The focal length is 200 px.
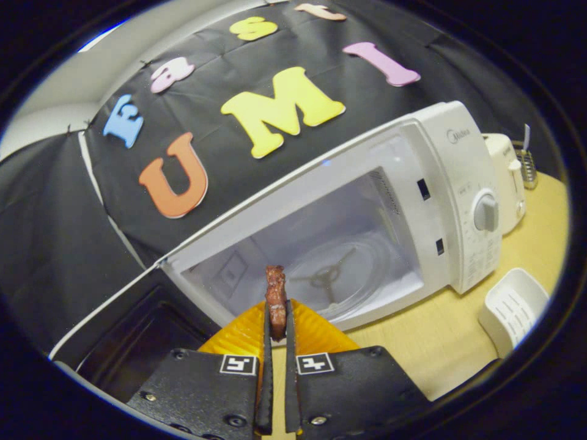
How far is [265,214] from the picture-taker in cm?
18.3

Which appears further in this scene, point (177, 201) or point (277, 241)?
point (177, 201)

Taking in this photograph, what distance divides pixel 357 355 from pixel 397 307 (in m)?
0.20

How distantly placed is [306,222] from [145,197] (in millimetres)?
632

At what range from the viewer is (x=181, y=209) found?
2.034ft

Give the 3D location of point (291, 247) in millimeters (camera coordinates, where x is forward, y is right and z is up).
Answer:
(479, -5, -76)

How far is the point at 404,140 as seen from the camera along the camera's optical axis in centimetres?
14.8

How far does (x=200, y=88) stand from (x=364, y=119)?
62.3 cm

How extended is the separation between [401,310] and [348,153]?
24.4 centimetres

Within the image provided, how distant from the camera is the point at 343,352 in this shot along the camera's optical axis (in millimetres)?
65

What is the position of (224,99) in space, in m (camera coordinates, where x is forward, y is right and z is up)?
(0.555, -0.231, 0.498)

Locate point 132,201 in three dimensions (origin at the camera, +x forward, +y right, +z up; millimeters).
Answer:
(597, -643, 90)

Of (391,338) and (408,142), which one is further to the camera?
(391,338)

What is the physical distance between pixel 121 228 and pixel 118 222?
0.03m

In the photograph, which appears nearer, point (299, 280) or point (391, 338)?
point (391, 338)

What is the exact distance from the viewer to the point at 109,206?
0.57m

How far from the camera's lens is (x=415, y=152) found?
14.8cm

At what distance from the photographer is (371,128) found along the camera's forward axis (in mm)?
536

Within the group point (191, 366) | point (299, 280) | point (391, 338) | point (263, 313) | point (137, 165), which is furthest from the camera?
point (137, 165)

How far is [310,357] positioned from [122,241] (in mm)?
920

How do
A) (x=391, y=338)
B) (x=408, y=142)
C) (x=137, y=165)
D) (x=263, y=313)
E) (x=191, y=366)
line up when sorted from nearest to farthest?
1. (x=191, y=366)
2. (x=263, y=313)
3. (x=408, y=142)
4. (x=391, y=338)
5. (x=137, y=165)

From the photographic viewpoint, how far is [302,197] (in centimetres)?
17.5

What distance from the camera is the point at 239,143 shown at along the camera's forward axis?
589mm
